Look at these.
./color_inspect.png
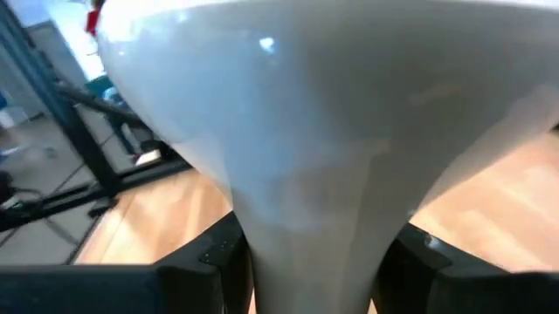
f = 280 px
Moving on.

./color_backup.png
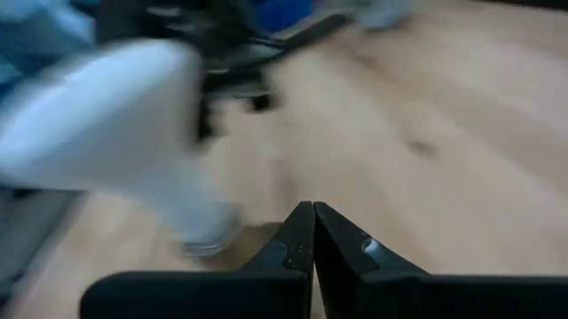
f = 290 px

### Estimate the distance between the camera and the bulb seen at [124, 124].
The distance between the lens and the bulb seen at [124, 124] is 10.3 cm.

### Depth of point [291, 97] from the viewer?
In camera coordinates, point [291, 97] has a depth of 38.4 cm.

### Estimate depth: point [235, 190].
Looking through the camera, point [235, 190] is about 29.4 cm away.

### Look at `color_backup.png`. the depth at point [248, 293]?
From where the picture was taken, point [248, 293] is about 3.4 cm away.

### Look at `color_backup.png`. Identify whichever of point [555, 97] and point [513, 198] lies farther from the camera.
Measured from the camera, the farther of point [555, 97] and point [513, 198] is point [555, 97].

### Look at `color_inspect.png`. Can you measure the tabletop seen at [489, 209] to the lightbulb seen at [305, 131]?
The distance of the tabletop seen at [489, 209] from the lightbulb seen at [305, 131] is about 31.9 cm.

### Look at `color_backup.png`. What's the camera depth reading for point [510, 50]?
Looking through the camera, point [510, 50] is about 27.0 cm away.

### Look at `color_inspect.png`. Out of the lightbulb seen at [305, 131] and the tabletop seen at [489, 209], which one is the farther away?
Between the lightbulb seen at [305, 131] and the tabletop seen at [489, 209], the object deeper in the scene is the tabletop.

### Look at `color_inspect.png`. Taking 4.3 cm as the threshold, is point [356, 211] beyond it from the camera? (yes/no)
Yes.

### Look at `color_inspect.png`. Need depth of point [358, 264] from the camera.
Point [358, 264] has a depth from the camera of 6.5 cm.

